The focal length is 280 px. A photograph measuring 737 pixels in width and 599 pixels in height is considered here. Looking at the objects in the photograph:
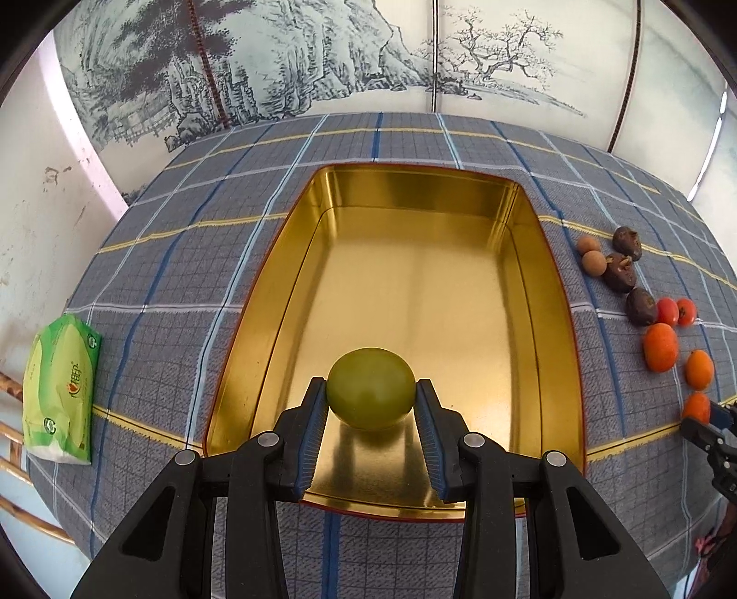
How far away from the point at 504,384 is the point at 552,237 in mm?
161

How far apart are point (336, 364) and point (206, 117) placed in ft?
2.382

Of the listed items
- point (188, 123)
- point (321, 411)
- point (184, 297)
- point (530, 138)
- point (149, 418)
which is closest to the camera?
point (321, 411)

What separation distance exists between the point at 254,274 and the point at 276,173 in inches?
6.74

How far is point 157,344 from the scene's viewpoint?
0.617ft

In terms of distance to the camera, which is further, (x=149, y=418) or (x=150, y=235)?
(x=150, y=235)

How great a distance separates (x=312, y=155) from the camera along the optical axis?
0.334 metres

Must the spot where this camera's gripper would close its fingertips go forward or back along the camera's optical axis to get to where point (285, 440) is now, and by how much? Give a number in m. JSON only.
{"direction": "back", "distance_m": 0.053}

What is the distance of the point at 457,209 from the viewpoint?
238mm

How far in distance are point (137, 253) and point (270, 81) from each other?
1.555 feet

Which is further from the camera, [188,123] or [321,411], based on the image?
[188,123]

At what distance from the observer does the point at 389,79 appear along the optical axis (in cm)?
45.6

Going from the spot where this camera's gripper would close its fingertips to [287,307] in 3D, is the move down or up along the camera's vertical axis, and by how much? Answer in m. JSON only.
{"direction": "up", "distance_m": 0.038}

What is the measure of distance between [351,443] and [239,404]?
0.066 metres

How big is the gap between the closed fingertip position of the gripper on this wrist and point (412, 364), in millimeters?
50

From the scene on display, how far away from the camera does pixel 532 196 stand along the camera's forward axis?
0.866ft

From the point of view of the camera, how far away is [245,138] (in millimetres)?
411

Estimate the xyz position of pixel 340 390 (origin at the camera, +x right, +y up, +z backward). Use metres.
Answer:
(-0.011, -0.031, -0.106)

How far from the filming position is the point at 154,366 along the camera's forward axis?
0.176 metres

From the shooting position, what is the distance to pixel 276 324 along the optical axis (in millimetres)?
182

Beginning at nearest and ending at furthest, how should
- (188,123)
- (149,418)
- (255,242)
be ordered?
(149,418) → (255,242) → (188,123)

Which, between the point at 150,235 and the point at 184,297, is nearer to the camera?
the point at 184,297

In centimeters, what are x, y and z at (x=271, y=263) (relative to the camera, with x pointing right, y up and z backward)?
(-6.0, 2.9, -16.4)

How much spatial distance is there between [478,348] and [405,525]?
0.390ft

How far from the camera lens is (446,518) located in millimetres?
85

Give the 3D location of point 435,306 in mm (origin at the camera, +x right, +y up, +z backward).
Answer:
(46, 4, -194)

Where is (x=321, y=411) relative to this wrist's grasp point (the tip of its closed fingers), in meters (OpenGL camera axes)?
(-0.018, -0.003, 0.027)
